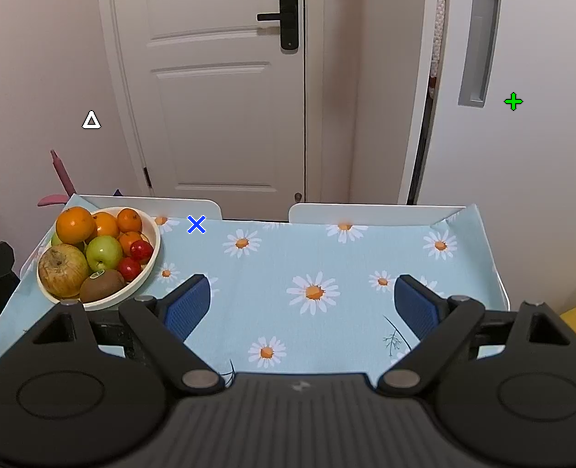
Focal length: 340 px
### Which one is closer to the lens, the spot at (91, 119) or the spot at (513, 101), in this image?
spot at (513, 101)

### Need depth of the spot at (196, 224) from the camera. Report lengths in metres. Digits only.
0.523

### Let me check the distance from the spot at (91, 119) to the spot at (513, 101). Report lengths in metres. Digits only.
1.376

